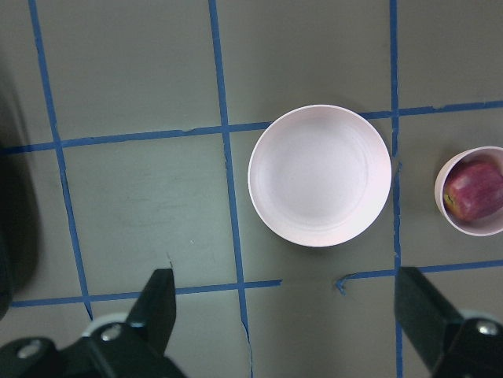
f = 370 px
Estimate the plate's real width, not how big it looks in the image.
=> 195 millimetres
If I'm looking through this camera, how far away is the plate?
=> 522 millimetres
If I'm looking through this camera, how far away is the apple?
=> 469 millimetres
